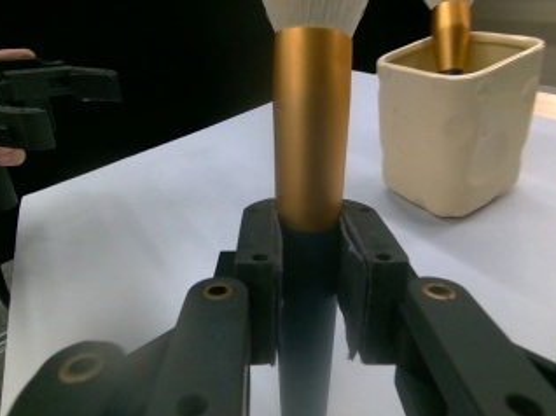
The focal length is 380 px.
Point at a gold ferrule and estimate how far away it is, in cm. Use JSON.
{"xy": [312, 86], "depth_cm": 7.4}
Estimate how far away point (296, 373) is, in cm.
9.1
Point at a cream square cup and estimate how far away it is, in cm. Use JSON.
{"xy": [455, 117], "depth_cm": 22.7}
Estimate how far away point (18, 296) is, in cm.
31.3
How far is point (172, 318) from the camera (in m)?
0.257
